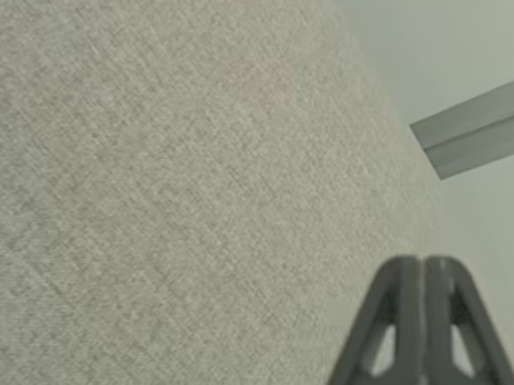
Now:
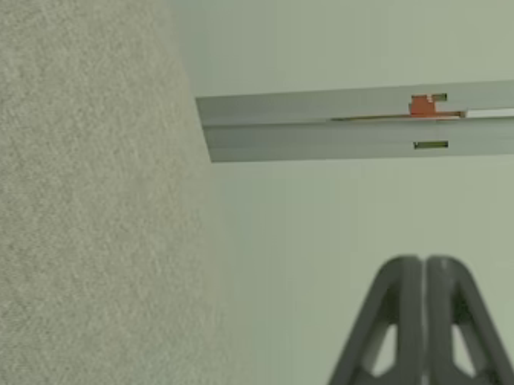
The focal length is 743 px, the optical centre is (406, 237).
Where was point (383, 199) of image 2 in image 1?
out of view
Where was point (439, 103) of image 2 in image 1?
out of view
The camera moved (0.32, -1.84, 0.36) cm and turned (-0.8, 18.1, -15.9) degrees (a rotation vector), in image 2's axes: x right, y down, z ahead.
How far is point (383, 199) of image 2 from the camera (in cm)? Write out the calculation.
Same point in image 1: out of view, so can't triangulate
Depth by eye ≈ 80.0 cm
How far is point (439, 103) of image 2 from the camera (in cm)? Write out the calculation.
Same point in image 1: out of view, so can't triangulate
Depth by eye ≈ 74.0 cm
